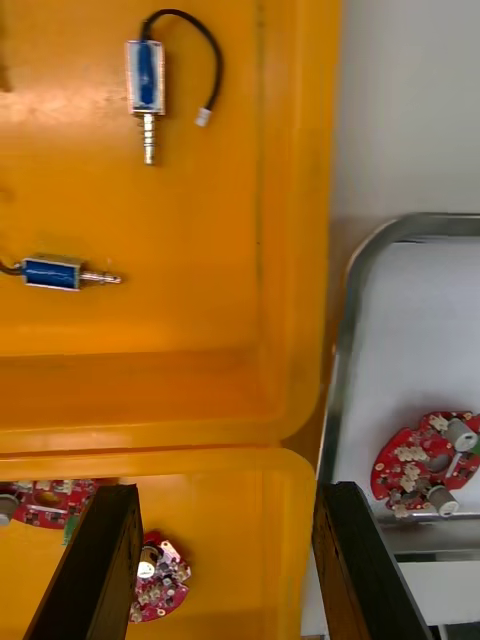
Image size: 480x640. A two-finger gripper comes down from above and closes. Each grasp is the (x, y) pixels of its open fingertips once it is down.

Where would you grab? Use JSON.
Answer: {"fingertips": [[75, 303], [77, 241]]}

